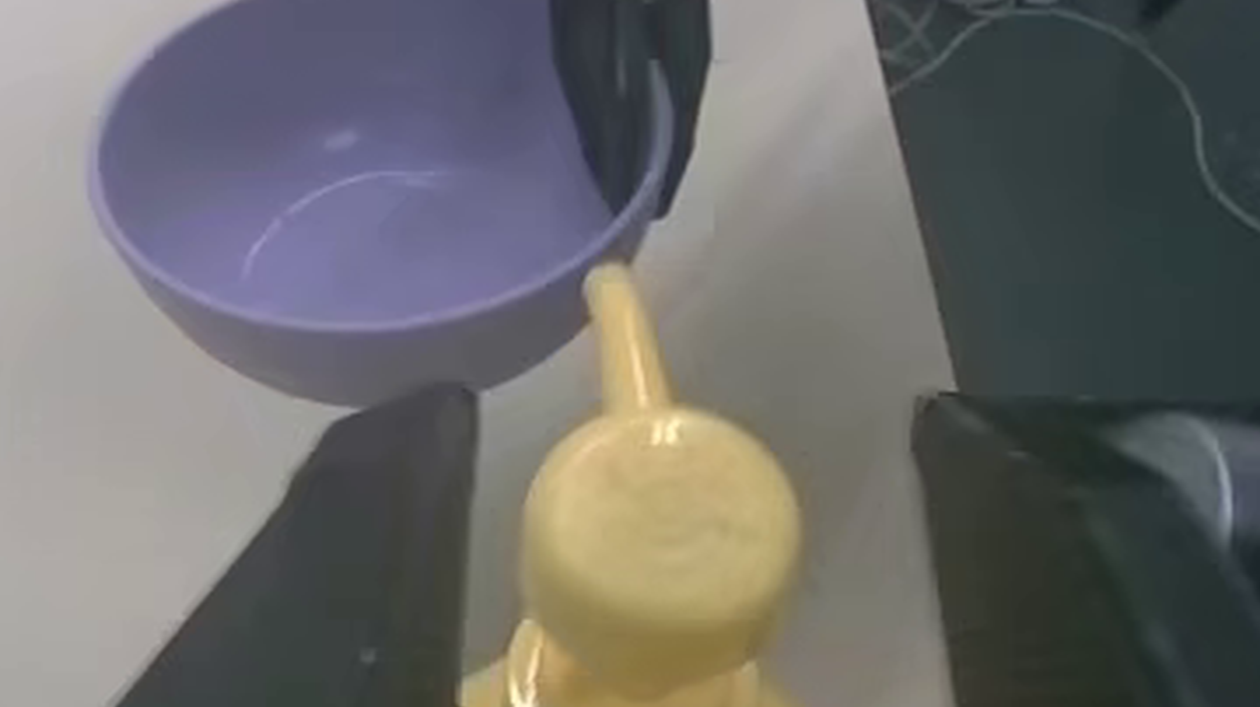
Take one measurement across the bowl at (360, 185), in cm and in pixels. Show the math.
Actual span ≈ 12.4 cm
Opposite edges: (102, 221), (667, 143)
Apparent span = √((667 − 102)² + (221 − 143)²) = 570 px
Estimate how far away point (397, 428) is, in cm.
9.0
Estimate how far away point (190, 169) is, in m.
0.335
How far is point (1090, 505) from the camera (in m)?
0.075
